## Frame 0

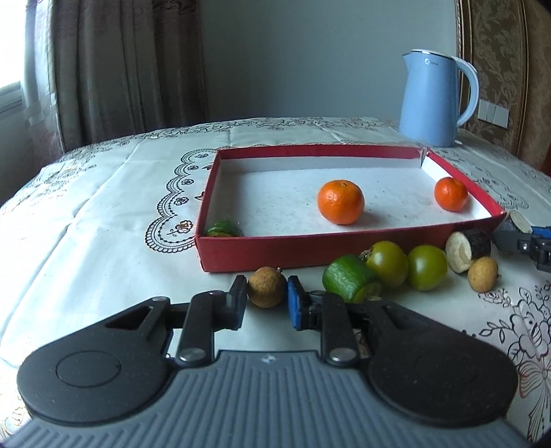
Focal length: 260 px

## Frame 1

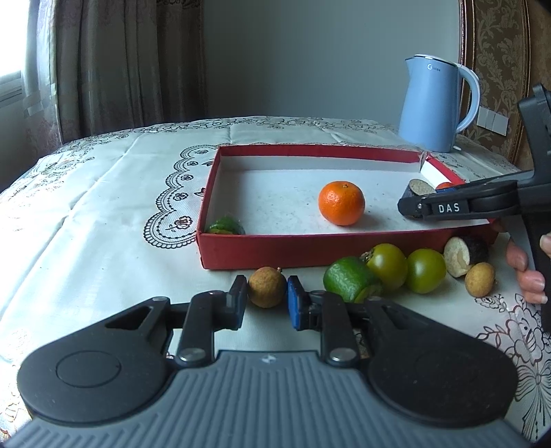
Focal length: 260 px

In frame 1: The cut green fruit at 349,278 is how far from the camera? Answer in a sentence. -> In camera coordinates, the cut green fruit at 349,278 has a depth of 14.5 centimeters.
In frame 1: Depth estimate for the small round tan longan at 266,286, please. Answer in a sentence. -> The distance from the camera to the small round tan longan at 266,286 is 14.5 centimeters.
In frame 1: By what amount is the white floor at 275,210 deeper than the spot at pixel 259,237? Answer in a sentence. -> The depth of the white floor at 275,210 minus the depth of the spot at pixel 259,237 comes out to 8.5 centimeters.
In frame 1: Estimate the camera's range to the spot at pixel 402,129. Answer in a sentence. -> As far as I can tell, the spot at pixel 402,129 is 55.0 centimeters from the camera.
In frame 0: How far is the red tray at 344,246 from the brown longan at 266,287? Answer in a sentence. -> The Euclidean distance from the red tray at 344,246 to the brown longan at 266,287 measures 6.8 centimeters.
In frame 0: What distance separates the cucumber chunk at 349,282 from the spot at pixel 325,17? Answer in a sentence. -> The estimated distance from the spot at pixel 325,17 to the cucumber chunk at 349,282 is 124.8 centimeters.
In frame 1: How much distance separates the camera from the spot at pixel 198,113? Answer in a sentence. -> The spot at pixel 198,113 lies at roughly 127.1 centimeters from the camera.
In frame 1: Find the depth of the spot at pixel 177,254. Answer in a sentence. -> Relative to the camera, the spot at pixel 177,254 sits at a depth of 20.2 centimeters.
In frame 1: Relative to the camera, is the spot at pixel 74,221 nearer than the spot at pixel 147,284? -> No
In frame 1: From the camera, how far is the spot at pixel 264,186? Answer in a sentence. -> Relative to the camera, the spot at pixel 264,186 sits at a depth of 29.8 centimeters.
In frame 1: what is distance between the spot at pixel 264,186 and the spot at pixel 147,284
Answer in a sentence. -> Between the spot at pixel 264,186 and the spot at pixel 147,284, the distance is 17.5 centimeters.
